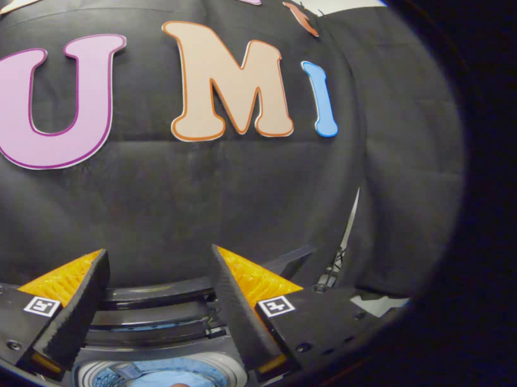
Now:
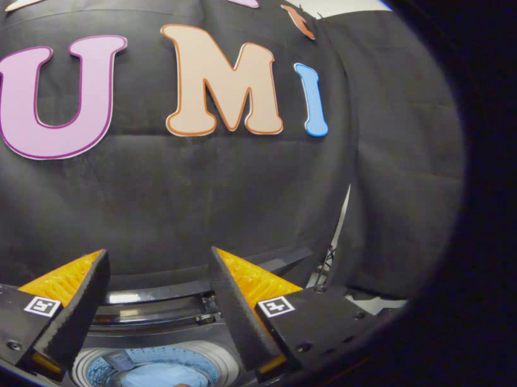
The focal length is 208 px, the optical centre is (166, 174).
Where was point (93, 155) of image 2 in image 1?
[93, 163]
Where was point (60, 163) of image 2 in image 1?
[59, 173]
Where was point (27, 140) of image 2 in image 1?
[23, 149]
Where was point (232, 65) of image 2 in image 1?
[239, 64]
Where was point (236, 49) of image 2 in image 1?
[242, 46]
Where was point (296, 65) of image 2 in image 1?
[303, 63]
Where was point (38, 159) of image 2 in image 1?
[35, 169]
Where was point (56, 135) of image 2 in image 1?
[53, 143]
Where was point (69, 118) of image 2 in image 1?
[66, 125]
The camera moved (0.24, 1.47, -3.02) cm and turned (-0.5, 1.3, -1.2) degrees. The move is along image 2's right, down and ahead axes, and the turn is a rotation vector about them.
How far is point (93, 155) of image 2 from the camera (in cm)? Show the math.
Same point in image 1: (93, 163)
Lens distortion: small
Corrected for the turn = (93, 163) rotated by (0.5, -1.3, 1.2) degrees = (88, 159)
Shift in x = 88 - 93 = -5 px, too small to triangulate
Depth by eye ≈ 38.5 cm
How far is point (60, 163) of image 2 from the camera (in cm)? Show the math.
Same point in image 1: (59, 173)
Lens distortion: too large to triangulate
Depth by eye ≈ 37.6 cm
